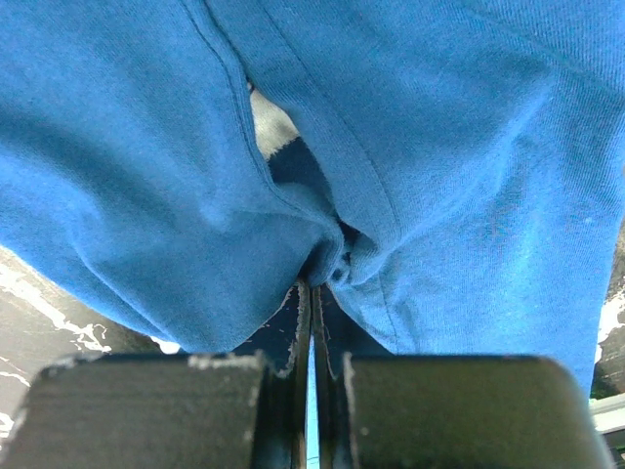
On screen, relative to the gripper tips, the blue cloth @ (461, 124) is higher.
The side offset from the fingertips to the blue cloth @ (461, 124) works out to 4.4 centimeters to the right.
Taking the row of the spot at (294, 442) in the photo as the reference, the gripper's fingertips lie above it.
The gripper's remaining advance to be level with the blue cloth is 1.4 centimeters.
